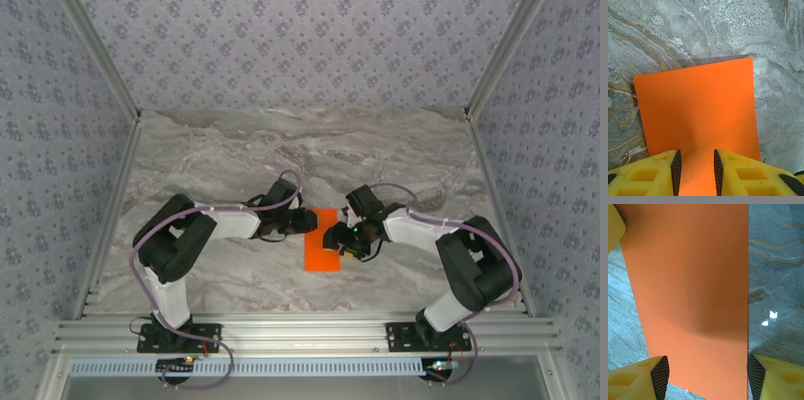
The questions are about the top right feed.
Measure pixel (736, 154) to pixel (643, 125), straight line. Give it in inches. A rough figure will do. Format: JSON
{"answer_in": 2}
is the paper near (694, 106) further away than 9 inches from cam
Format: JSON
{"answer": false}
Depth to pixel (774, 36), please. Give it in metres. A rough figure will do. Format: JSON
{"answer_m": 0.16}
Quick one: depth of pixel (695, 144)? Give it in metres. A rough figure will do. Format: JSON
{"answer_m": 0.10}
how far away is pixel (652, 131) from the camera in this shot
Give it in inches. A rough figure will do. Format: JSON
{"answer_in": 3}
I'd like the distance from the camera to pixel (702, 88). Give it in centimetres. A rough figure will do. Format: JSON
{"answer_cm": 10}
